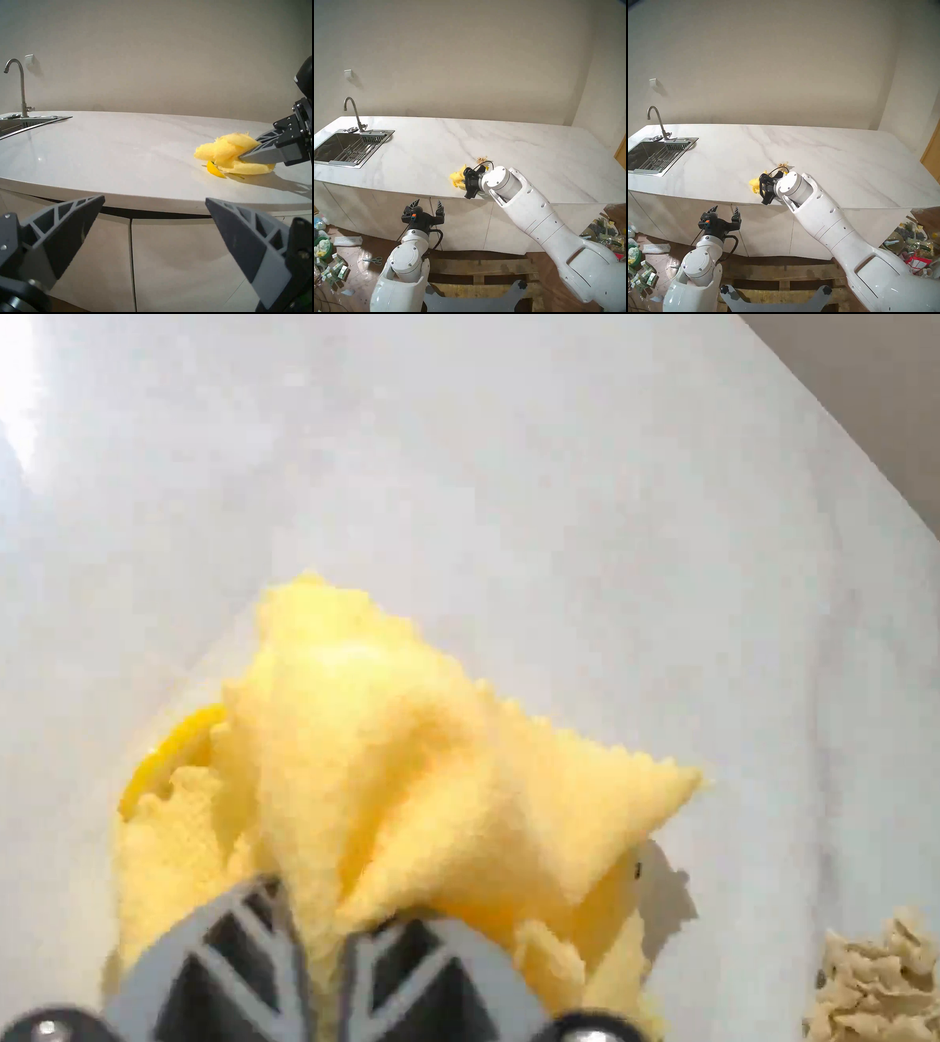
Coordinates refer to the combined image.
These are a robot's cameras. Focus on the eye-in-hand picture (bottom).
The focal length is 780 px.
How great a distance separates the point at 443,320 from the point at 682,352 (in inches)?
10.76

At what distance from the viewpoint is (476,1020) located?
8.4 cm

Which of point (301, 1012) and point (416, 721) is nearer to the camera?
point (301, 1012)

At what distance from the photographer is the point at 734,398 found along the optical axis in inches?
22.43

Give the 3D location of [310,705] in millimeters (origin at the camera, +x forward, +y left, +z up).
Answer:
(104, 21, -4)

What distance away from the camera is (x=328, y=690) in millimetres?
105

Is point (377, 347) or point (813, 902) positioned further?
point (377, 347)

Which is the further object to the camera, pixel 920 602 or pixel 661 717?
pixel 920 602

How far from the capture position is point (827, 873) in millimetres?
272

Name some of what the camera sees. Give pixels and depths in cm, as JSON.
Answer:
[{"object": "cloth", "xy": [387, 758], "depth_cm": 10.1}]

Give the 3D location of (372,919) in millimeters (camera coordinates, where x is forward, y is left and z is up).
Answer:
(94, 11, -30)

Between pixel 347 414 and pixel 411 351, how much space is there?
0.076 metres

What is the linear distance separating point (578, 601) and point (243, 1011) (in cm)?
21.7

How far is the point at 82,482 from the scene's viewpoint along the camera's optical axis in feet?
0.577

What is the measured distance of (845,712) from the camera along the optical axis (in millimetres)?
357

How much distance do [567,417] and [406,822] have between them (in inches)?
12.25

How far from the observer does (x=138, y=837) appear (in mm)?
126

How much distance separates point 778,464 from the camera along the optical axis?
0.529 metres
